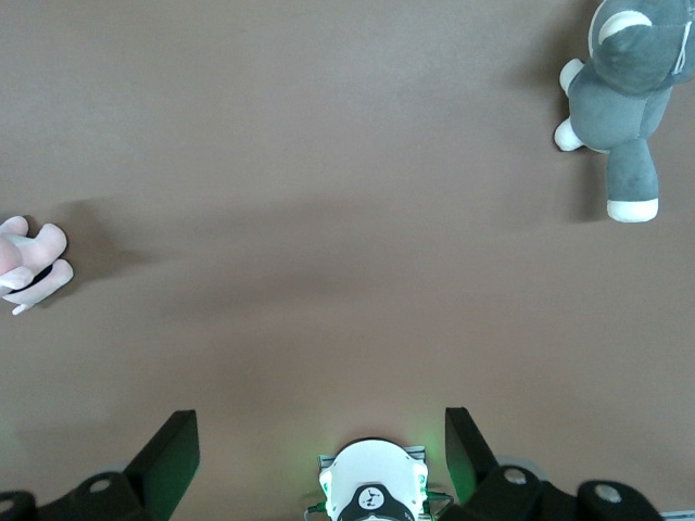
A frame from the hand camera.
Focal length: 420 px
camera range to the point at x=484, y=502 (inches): 3.7
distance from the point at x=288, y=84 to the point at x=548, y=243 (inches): 16.7
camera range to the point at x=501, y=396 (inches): 26.9
